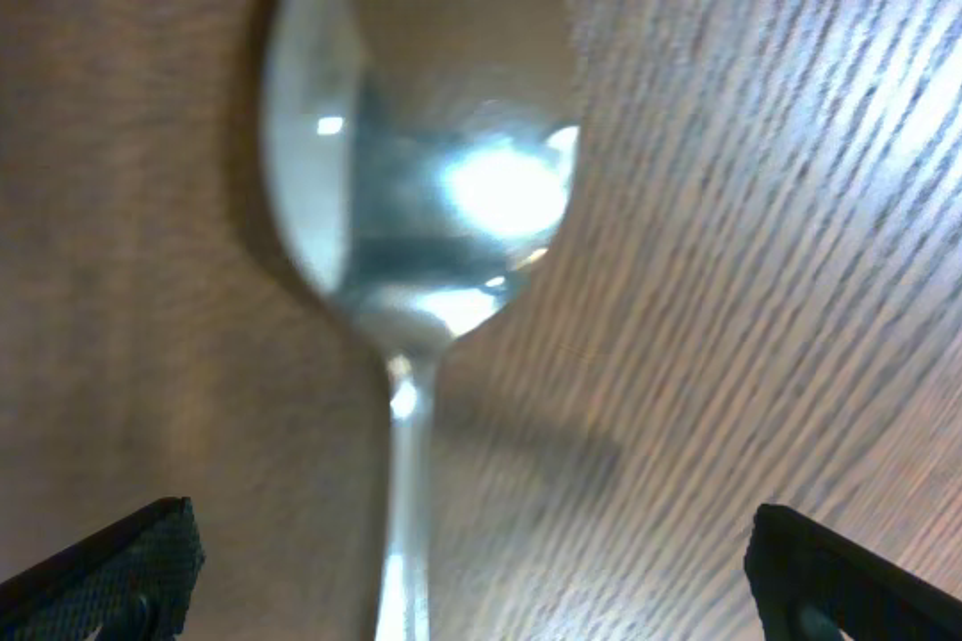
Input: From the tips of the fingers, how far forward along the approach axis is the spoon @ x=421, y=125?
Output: Around 0.02m
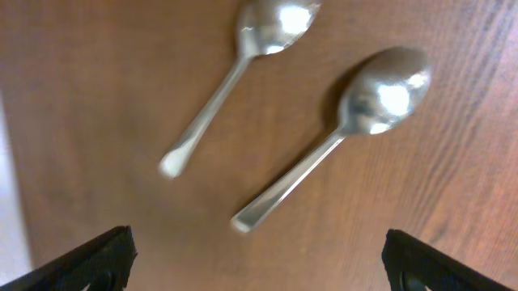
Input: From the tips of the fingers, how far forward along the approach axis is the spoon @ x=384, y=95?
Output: Around 0.09m
